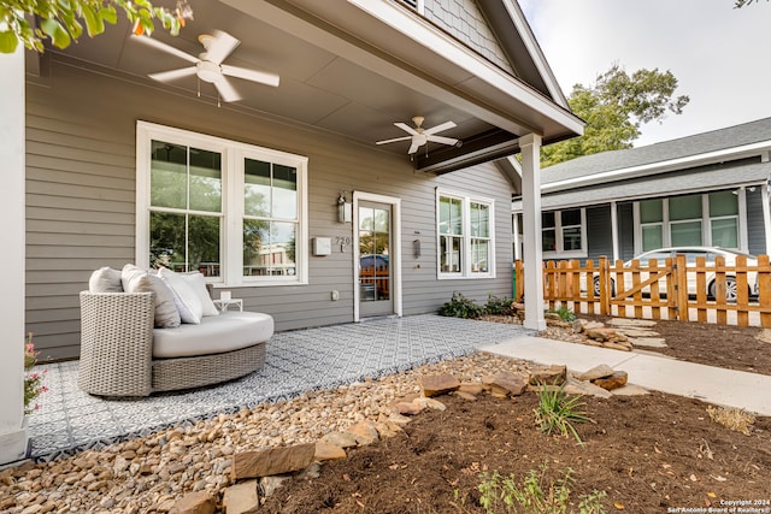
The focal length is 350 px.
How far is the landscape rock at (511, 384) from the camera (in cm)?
235.9
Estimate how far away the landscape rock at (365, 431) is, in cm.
180.1
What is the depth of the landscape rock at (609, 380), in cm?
252.7
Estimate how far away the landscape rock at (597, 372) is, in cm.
263.3
